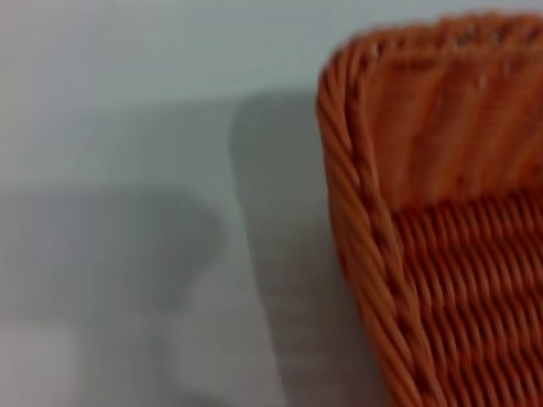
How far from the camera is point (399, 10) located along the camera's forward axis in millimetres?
385

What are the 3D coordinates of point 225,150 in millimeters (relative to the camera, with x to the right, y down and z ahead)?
(-22, -26, 323)

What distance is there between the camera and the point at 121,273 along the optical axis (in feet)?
0.945

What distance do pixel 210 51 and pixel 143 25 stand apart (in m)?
0.037

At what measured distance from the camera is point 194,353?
0.283 m

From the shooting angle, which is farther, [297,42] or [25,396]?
[297,42]

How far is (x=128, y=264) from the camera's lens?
11.43 inches

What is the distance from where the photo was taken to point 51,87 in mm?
315

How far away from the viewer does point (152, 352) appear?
27.9 centimetres

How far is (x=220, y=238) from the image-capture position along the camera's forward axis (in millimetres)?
305

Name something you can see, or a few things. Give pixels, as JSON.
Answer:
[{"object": "orange basket", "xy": [467, 250]}]

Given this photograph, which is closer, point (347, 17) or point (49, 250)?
point (49, 250)

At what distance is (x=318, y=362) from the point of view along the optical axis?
11.63 inches

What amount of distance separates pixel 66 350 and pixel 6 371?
2.4cm

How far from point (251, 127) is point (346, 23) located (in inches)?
3.53

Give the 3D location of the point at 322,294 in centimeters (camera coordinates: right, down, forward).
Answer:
(2.3, 4.1, 30.8)

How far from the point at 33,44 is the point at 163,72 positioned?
0.064 meters
